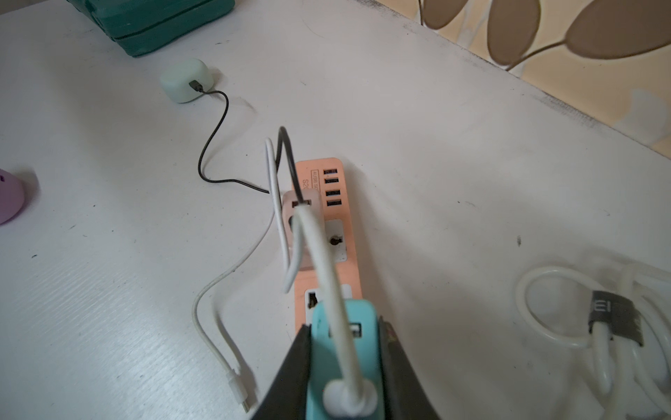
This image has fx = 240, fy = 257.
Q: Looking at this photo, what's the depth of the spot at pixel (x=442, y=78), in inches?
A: 13.2 inches
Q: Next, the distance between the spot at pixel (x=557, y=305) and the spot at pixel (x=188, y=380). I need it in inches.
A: 11.6 inches
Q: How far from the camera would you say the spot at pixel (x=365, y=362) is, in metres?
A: 0.079 metres
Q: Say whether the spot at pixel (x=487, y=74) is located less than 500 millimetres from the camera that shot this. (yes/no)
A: yes
